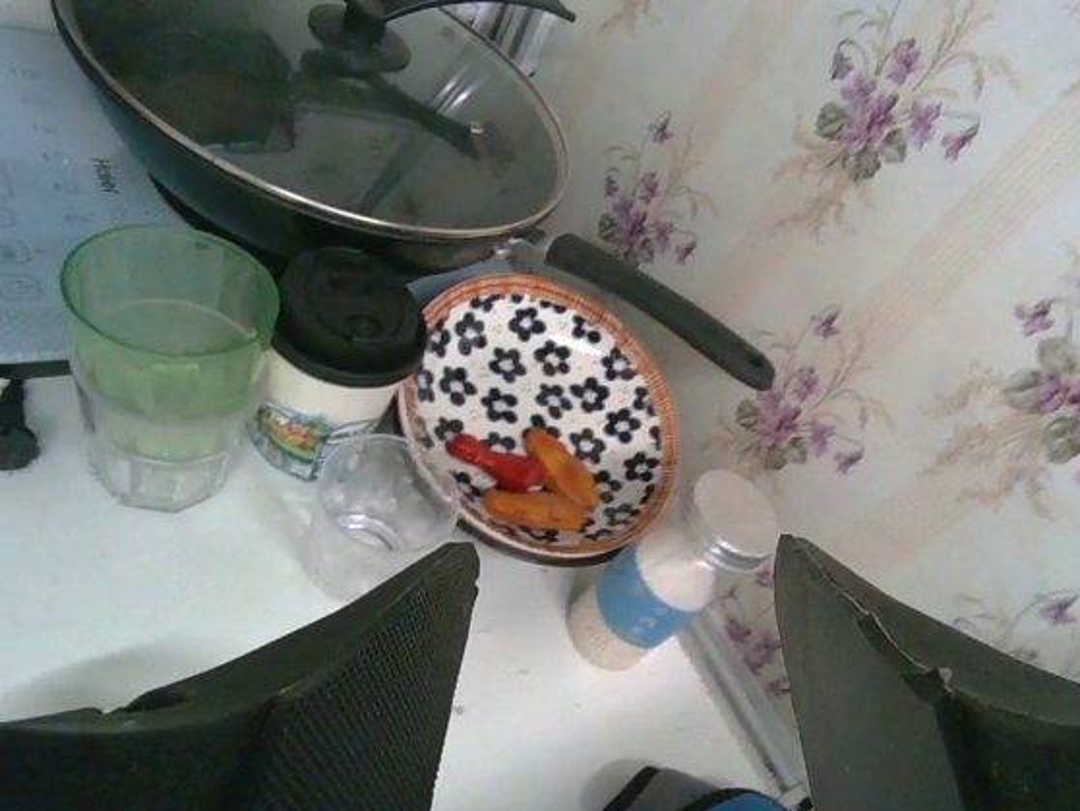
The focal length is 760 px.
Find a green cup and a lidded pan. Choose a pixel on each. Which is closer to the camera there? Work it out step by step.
Green cup: pixel (163, 359), depth ≈ 30.8 cm
Lidded pan: pixel (312, 117), depth ≈ 51.8 cm
Depths: 30.8 < 51.8
Closer: green cup
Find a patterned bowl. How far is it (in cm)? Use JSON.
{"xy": [542, 417], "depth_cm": 53.5}
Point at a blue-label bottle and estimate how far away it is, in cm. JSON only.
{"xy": [659, 571], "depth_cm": 41.7}
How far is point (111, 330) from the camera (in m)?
0.36
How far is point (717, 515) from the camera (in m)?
0.39
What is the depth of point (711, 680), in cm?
54.1
